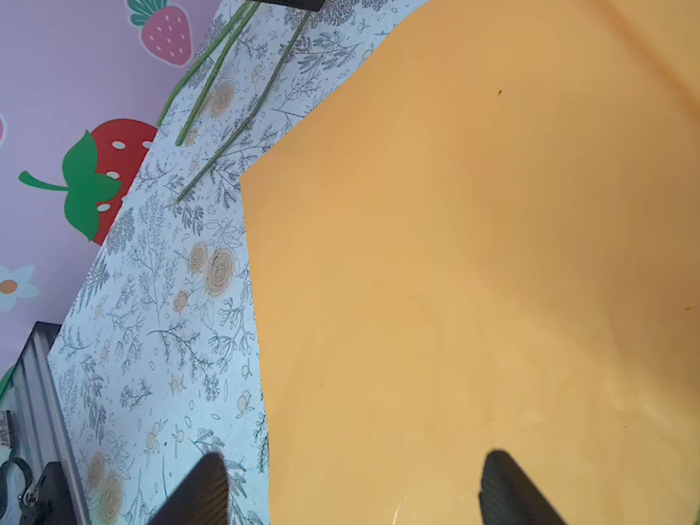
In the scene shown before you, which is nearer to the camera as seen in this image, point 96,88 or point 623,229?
point 623,229

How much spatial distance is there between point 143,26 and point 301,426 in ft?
1.654

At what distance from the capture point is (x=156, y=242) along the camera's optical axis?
46.6cm

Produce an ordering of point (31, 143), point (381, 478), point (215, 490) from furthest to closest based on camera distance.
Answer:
1. point (31, 143)
2. point (381, 478)
3. point (215, 490)

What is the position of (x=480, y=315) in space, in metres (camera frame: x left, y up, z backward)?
(-0.065, -0.024, -0.226)

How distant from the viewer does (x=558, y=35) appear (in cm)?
23.3

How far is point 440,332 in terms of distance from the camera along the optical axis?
0.238 meters

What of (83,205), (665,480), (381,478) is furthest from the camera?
(83,205)

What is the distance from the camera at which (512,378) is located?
0.687 feet

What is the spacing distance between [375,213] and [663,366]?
166mm

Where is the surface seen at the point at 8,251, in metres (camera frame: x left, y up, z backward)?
(0.421, 0.014, -0.556)

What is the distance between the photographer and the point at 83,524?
41.4 cm

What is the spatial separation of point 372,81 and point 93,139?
1.374 ft

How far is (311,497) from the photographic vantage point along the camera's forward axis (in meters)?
0.266

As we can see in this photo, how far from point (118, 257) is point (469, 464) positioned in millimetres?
449

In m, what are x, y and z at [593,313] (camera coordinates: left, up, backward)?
(-0.105, -0.020, -0.194)

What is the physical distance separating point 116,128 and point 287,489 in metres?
0.489

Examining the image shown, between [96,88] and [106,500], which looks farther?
[96,88]

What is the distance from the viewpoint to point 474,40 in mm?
268

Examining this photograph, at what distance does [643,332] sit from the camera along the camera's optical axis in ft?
0.594

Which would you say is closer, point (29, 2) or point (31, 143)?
point (29, 2)

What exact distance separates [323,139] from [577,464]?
24.9 cm

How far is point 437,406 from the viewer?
230 millimetres
